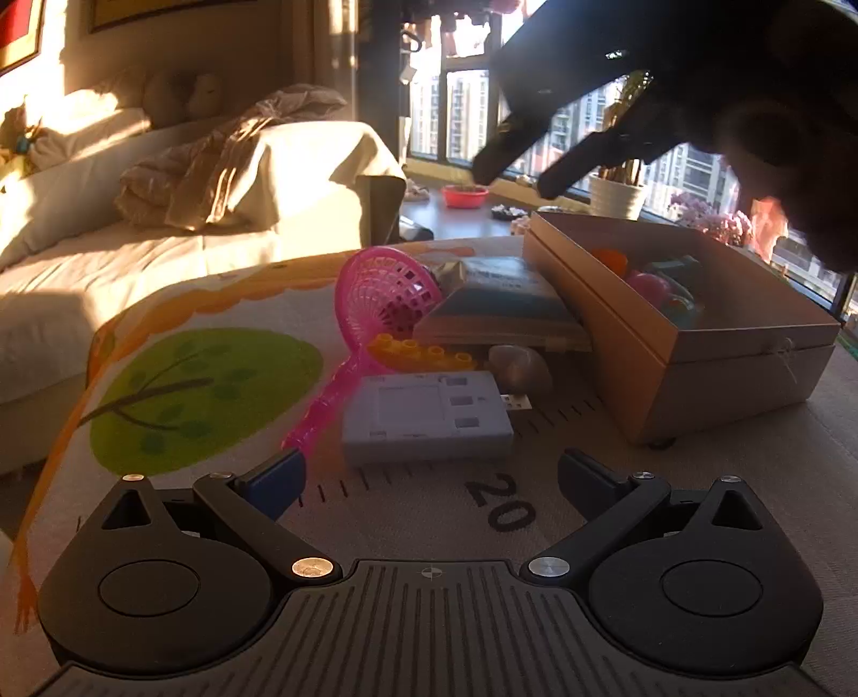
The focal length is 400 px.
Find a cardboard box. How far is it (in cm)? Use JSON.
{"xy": [757, 349], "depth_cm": 16.4}
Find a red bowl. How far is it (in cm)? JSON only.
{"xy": [454, 197], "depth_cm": 272.2}
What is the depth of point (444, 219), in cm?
251.0
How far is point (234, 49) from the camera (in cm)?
101.4
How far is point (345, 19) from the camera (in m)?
0.83
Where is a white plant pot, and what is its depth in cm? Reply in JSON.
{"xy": [612, 199], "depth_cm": 176.6}
